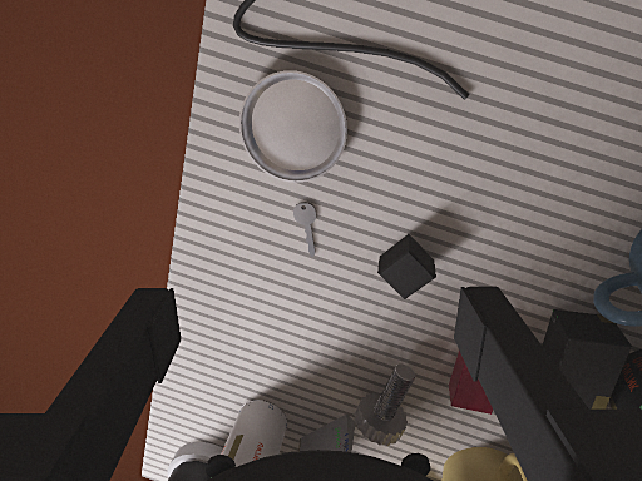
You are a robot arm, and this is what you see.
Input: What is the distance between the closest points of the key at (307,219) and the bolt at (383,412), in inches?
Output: 4.8
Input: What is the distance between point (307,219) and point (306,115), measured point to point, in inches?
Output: 3.3
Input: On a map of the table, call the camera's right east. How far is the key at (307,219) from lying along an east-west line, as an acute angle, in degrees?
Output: 82
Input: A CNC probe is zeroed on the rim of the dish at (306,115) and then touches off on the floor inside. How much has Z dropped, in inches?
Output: 0.4
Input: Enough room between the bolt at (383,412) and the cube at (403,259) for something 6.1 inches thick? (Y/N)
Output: N.
